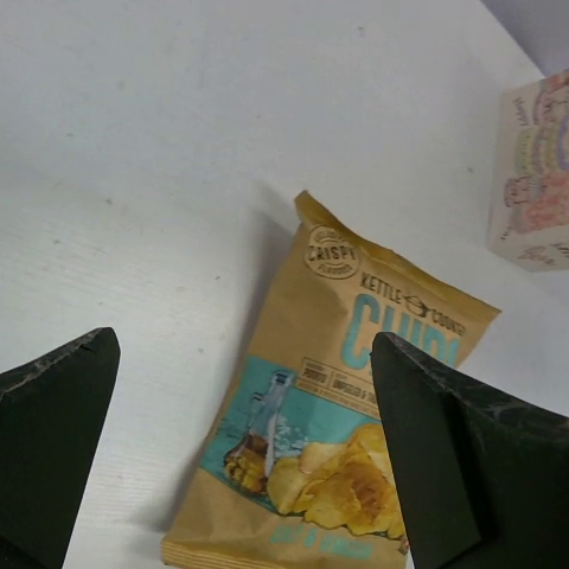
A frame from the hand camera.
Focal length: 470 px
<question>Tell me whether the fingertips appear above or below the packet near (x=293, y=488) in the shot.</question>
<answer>Above.</answer>
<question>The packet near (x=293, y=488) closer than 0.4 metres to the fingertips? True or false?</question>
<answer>True.</answer>
